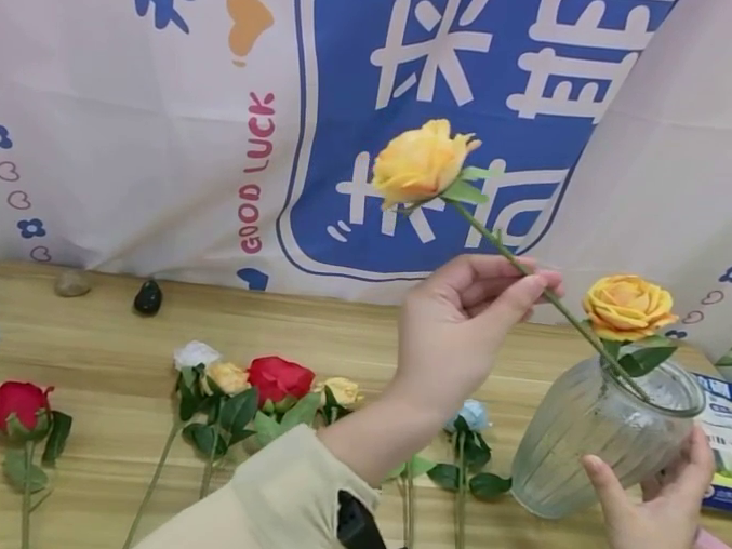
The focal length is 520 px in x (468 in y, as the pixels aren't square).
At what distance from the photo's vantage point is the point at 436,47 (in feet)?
1.721

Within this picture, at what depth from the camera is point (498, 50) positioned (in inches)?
20.80

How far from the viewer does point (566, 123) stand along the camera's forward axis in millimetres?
555

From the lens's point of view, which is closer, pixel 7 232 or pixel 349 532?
pixel 349 532

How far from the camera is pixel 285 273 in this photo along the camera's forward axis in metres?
0.690

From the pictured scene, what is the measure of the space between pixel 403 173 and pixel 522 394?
0.459 metres

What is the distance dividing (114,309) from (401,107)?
1.389ft

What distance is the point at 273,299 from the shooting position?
27.02 inches

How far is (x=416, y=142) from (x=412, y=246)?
1.361ft

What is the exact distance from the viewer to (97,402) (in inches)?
19.50

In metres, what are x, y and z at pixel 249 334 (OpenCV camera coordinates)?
(-0.140, 0.080, 0.610)

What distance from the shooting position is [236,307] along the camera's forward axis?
659 mm

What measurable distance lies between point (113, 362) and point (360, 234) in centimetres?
33.9

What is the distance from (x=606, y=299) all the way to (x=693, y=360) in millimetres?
539

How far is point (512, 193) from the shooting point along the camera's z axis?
0.612 metres

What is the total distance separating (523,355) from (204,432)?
44.2 centimetres

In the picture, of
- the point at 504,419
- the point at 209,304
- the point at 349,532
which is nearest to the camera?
the point at 349,532

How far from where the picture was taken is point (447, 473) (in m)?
0.509

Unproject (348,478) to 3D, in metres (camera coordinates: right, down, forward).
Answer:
(-0.009, 0.118, 0.264)

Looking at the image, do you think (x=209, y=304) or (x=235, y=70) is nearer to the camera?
(x=235, y=70)

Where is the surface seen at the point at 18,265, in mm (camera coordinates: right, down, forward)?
(-463, -14, 657)

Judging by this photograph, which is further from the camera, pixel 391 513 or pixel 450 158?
pixel 391 513

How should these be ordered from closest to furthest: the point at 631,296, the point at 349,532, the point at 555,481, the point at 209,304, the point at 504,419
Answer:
the point at 349,532 → the point at 631,296 → the point at 555,481 → the point at 504,419 → the point at 209,304
